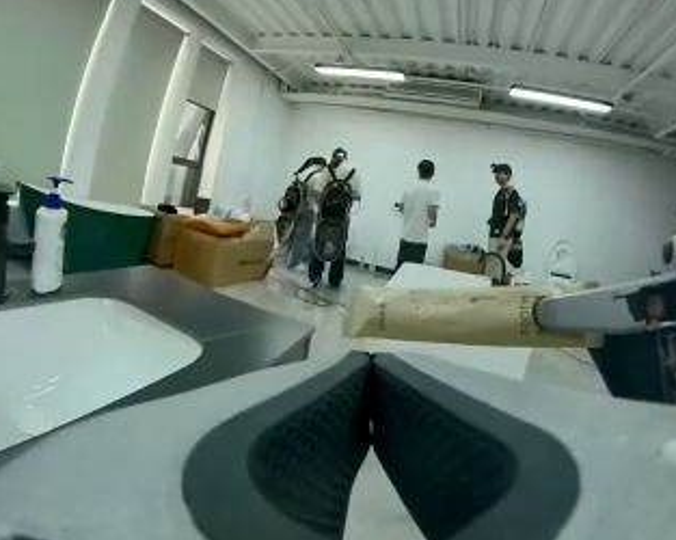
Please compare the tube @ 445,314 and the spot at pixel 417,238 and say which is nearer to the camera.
the tube @ 445,314

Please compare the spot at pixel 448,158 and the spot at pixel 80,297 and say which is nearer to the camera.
the spot at pixel 80,297

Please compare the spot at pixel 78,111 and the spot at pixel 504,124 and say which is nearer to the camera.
the spot at pixel 78,111

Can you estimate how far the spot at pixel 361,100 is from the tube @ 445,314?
about 4.79 m

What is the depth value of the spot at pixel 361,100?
about 4.32 m

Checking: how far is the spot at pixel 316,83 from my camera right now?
about 4.48 m

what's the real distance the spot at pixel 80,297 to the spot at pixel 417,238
about 3.14 m

